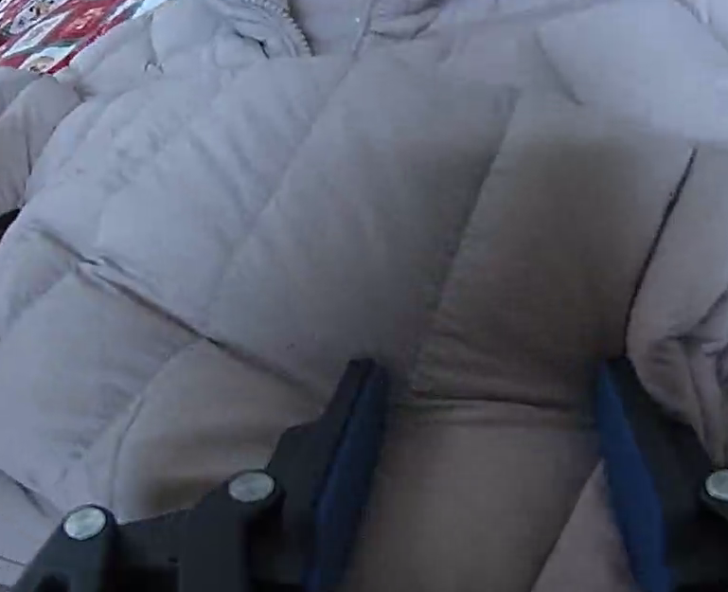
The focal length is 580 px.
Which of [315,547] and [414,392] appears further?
[414,392]

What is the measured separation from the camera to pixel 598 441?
99mm

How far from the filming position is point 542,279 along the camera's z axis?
0.11m

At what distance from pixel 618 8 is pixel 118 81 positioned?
242 millimetres

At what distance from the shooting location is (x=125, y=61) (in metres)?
0.28

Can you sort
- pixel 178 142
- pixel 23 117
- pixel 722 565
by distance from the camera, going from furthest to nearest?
1. pixel 23 117
2. pixel 178 142
3. pixel 722 565

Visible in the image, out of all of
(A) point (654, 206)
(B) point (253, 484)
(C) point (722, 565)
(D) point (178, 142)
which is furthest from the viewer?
(D) point (178, 142)

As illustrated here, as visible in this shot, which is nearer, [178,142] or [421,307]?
[421,307]

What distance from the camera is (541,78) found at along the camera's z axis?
0.483 feet

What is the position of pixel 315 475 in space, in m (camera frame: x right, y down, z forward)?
(-0.008, 0.027, 0.085)

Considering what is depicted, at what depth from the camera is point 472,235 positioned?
119mm

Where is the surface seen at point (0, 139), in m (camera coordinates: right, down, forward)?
(-0.188, -0.069, 0.243)

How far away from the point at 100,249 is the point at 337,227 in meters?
0.07

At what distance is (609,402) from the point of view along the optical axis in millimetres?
95

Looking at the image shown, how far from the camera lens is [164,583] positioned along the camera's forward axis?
0.235ft

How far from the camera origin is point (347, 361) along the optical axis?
0.12 meters

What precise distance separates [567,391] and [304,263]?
0.06m

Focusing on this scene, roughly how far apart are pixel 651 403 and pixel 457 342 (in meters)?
0.04

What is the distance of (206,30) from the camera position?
27.6 cm

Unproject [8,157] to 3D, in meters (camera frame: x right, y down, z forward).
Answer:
(-0.179, -0.060, 0.242)

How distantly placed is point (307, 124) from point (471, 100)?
44 millimetres

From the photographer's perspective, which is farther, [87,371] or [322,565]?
[87,371]
